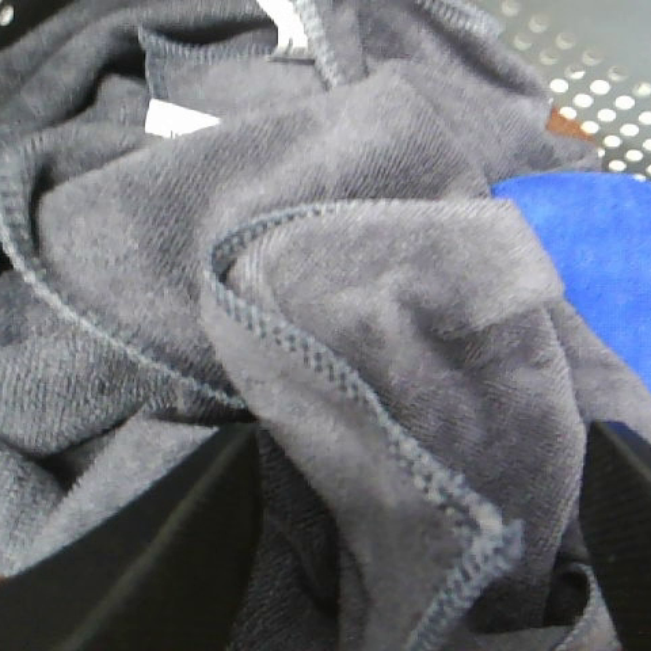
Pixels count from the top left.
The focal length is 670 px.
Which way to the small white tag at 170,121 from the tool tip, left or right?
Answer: left
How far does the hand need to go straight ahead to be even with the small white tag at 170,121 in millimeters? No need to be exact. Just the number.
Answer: 80
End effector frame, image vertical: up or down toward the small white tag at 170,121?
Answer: up
